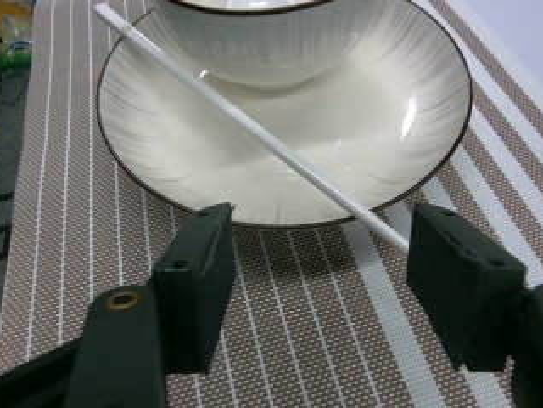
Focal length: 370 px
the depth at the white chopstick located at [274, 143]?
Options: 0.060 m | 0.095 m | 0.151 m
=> 0.151 m
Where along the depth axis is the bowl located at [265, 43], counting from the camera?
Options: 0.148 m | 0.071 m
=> 0.148 m
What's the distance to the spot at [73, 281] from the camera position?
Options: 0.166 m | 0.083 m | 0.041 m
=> 0.166 m
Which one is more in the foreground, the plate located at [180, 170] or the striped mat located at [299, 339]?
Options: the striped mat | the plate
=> the striped mat
